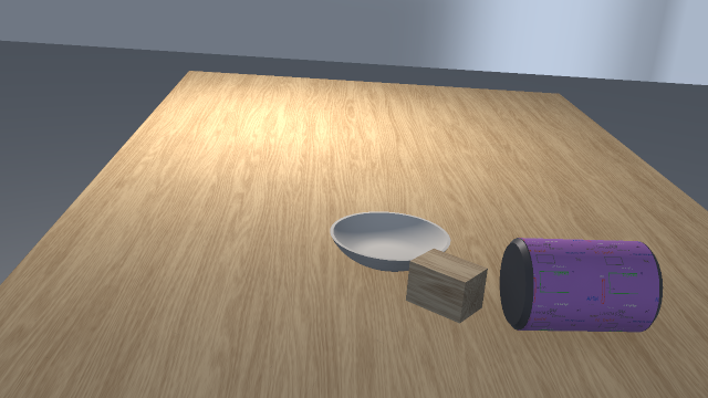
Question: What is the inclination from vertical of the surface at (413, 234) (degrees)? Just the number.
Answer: 49

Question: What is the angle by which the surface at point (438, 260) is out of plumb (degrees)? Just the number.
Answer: 90

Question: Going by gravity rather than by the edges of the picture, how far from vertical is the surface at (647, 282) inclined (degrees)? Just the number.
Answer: 32

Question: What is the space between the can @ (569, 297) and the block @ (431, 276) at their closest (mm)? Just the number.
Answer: 13

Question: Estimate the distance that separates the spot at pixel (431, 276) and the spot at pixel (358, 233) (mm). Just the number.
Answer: 141

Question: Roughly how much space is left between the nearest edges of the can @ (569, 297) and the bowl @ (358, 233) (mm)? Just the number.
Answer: 62

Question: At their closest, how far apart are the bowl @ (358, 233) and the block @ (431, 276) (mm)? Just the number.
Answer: 6

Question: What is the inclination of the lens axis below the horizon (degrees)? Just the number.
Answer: 21

